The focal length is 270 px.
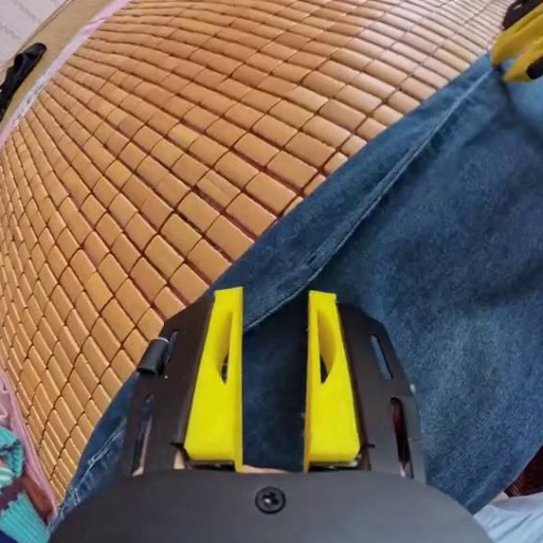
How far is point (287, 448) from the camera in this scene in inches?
5.79

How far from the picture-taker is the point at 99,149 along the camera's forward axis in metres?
0.279

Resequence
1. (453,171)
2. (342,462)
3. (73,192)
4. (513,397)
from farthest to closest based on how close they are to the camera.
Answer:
1. (73,192)
2. (453,171)
3. (513,397)
4. (342,462)

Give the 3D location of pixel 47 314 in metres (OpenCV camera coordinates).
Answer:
(-0.273, 0.047, 0.256)

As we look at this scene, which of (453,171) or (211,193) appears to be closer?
(453,171)

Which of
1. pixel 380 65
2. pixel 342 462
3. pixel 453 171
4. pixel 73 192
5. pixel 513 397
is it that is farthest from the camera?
pixel 73 192

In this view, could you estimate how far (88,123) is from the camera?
29.8cm

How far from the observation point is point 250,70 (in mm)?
252

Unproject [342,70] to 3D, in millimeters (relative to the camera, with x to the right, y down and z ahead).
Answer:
(70, -207, 225)

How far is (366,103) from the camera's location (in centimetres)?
21.2

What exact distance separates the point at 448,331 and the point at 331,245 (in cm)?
9.5

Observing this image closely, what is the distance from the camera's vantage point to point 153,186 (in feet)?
0.804

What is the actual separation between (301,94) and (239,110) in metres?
0.064

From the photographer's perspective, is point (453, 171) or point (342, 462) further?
point (453, 171)

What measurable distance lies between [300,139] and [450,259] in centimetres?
15.6

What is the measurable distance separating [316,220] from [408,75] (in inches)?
7.83

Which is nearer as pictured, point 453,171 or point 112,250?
point 453,171

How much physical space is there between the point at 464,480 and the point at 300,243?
0.194 metres

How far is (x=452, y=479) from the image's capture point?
11.1 cm

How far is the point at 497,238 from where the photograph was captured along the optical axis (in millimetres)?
151

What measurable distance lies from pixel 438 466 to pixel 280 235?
7.25 inches

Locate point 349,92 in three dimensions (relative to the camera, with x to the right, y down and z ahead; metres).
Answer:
(0.072, -0.173, 0.218)

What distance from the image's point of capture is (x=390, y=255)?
16.4 cm
